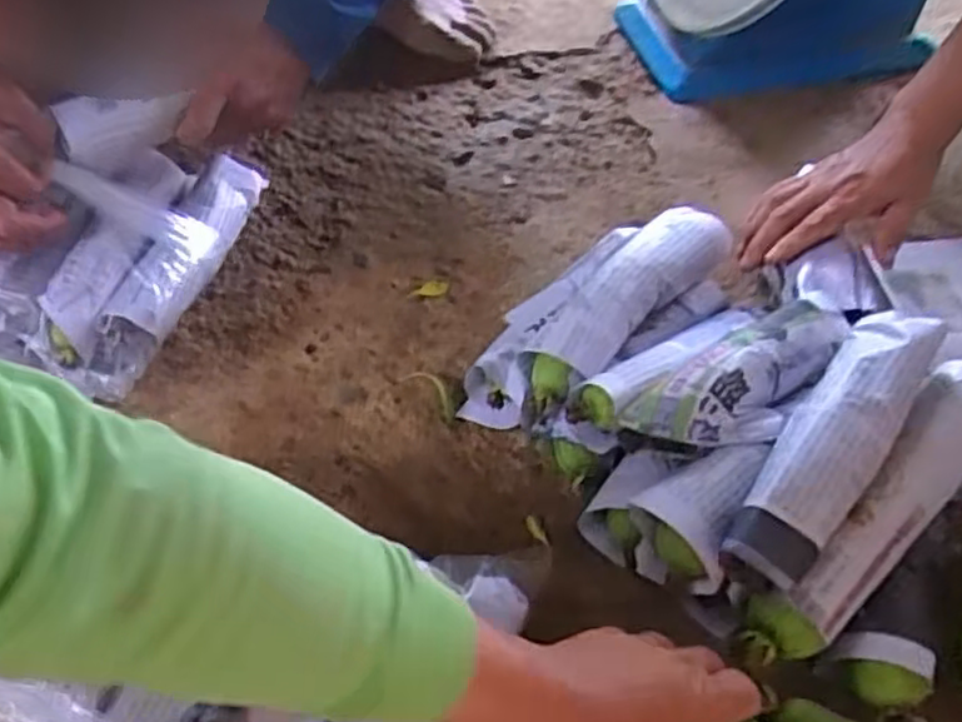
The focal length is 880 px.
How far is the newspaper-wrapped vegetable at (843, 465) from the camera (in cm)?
52.7
